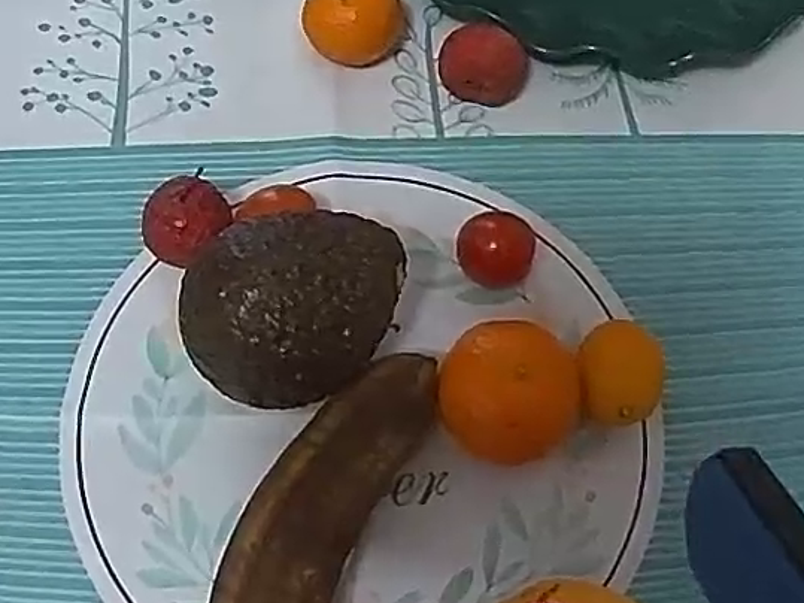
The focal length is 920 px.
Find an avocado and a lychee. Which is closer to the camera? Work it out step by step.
Avocado: at (288, 309), depth ≈ 26.6 cm
Lychee: at (482, 63), depth ≈ 34.8 cm
Comparison: 26.6 < 34.8
Answer: avocado
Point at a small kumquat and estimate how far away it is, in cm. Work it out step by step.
Position in the image: (624, 372)
Edge pixels: (614, 319), (631, 424)
Apparent span = √((631 - 614)² + (424 - 319)²) = 106 px
Real span ≈ 3.5 cm
Depth = focal length · real span / apparent span = 920 · 3.5 / 106 = 30.4 cm
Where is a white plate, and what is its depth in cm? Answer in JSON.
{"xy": [169, 496], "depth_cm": 29.0}
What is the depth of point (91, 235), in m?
0.341
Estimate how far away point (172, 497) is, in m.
0.290
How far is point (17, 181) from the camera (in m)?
0.354
